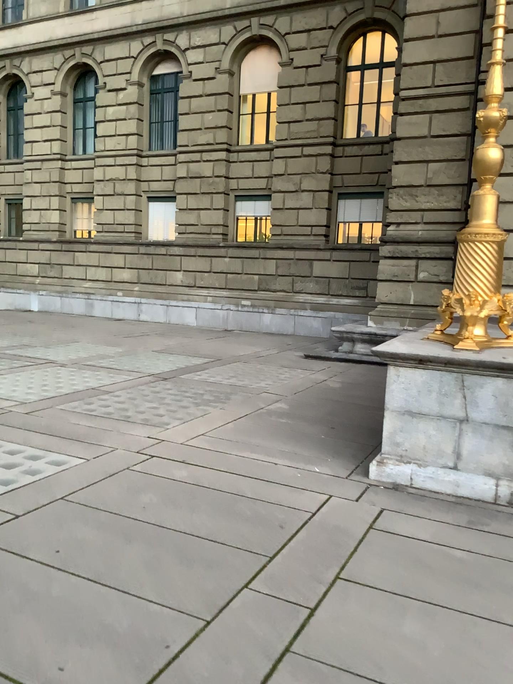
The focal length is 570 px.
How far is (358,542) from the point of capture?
367 centimetres

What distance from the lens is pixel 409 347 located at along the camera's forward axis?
4766 millimetres

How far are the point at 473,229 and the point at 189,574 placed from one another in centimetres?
356

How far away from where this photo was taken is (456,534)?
3.85 metres

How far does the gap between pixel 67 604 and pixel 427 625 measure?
1.79m

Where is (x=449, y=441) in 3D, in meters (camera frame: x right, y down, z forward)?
(1.59, 0.87, 4.65)

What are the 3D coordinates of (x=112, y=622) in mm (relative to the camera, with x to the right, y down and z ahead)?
(-677, 1362, 2682)

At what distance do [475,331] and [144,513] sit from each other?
3.00 meters

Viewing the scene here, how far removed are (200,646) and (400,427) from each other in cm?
279

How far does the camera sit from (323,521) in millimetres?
3961

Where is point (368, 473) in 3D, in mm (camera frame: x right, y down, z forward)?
(969, 1185, 4855)

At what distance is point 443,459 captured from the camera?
185 inches

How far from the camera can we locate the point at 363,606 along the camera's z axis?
2.94 m

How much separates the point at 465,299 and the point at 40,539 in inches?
146

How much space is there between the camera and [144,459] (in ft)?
16.1

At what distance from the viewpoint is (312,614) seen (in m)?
2.85

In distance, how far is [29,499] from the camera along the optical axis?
4035mm
